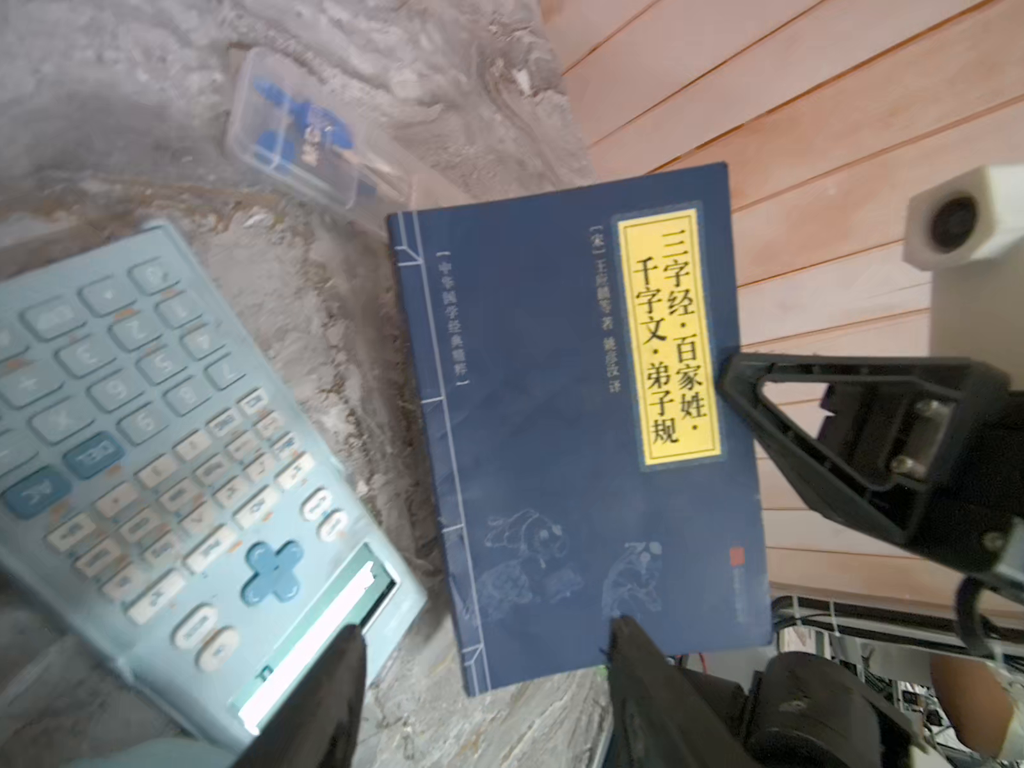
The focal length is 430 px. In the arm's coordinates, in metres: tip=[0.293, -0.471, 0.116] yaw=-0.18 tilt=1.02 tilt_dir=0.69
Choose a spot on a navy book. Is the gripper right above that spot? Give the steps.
Navy book: pixel (569, 297)
Where the gripper would land: (309, 593)
Offset right in the picture ~ 0.062 m
Offset up in the picture ~ 0.102 m
Picture right, in the arm's axes = (cos(yaw), sin(yaw)) = (cos(-0.18), sin(-0.18)) = (0.984, -0.179)
Picture up, in the arm's axes = (-sin(yaw), cos(yaw)) = (0.179, 0.984)
Move = offset right * picture right + offset up * picture up = 0.062 * (0.984, -0.179) + 0.102 * (0.179, 0.984) = (0.079, 0.089) m
Target = tip + move = (0.293, -0.471) + (0.079, 0.089) = (0.372, -0.382) m
Length of the move = sqrt(0.079**2 + 0.089**2) = 0.119 m
Lined up (within 0.02 m)? 0.119 >= 0.02, so no
